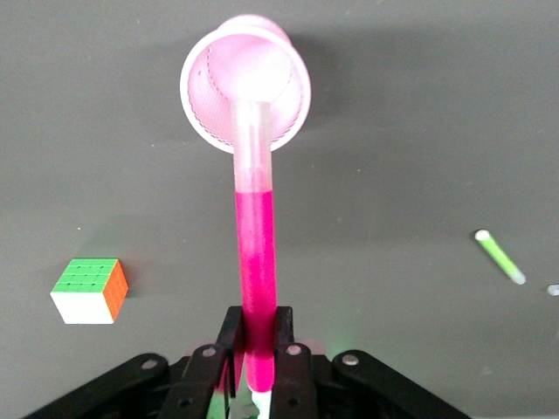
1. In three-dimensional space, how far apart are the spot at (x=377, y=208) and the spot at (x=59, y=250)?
The segment joining the spot at (x=377, y=208) and the spot at (x=59, y=250) has a length of 16.2 inches.
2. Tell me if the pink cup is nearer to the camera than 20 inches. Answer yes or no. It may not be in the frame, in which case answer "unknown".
Yes.
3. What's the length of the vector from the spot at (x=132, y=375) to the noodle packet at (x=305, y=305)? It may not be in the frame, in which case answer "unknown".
unknown
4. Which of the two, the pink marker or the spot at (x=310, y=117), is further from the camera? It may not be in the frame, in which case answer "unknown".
Of the two, the pink marker and the spot at (x=310, y=117), the farther is the spot at (x=310, y=117).
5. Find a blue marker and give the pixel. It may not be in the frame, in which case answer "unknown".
unknown
